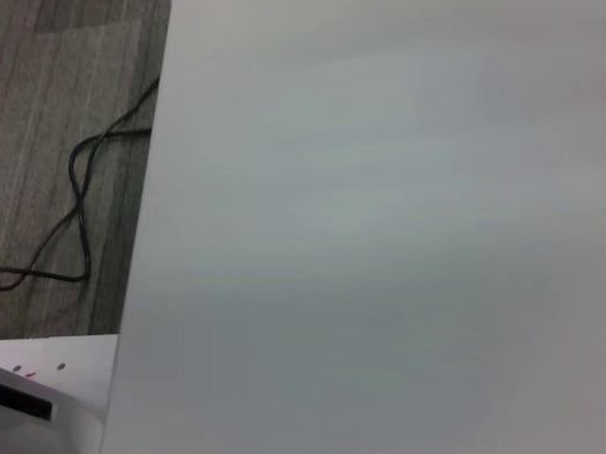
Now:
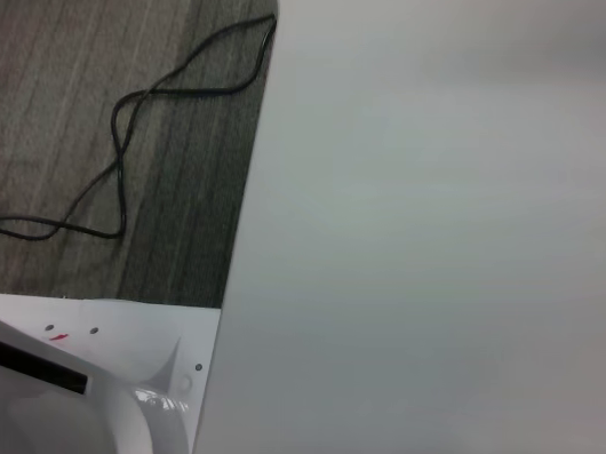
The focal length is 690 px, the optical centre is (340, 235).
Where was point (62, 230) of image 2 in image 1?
[28, 278]
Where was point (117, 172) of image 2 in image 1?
[78, 216]
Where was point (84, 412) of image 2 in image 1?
[51, 437]
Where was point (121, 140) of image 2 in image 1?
[80, 185]
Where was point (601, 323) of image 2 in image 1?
[463, 233]
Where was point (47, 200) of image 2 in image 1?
[11, 251]
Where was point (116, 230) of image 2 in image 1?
[81, 273]
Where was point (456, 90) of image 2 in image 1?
[331, 54]
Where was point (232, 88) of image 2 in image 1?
hidden
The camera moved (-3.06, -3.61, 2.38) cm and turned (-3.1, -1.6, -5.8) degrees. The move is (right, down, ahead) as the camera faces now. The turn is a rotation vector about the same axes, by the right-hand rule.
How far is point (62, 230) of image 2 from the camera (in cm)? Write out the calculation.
In image 1: (28, 278)
Lens distortion: small
Without the rotation = (28, 278) rotated by (3.1, 1.6, 5.8) degrees = (50, 210)
Shift in y = 210 - 230 = -20 px
Pixels from centre = 210 - 235 = -25 px
Depth = (focal length * move down - pixels from centre * move ahead) / shift = (690 * (-3.61) - (-25) * 2.38) / (-20) = (-2490.9 - (-59.5)) / (-20) = -2431.4 / (-20) = 121.6 cm
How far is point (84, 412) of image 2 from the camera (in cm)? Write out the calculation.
In image 1: (51, 437)
Lens distortion: small
Without the rotation = (51, 437) rotated by (3.1, 1.6, 5.8) degrees = (60, 367)
Shift in y = 367 - 412 = -45 px
Pixels from centre = 367 - 235 = 132 px
Depth = (focal length * move down - pixels from centre * move ahead) / shift = (690 * (-3.61) - 132 * 2.38) / (-45) = (-2490.9 - 314.16) / (-45) = -2805.06 / (-45) = 62.3 cm
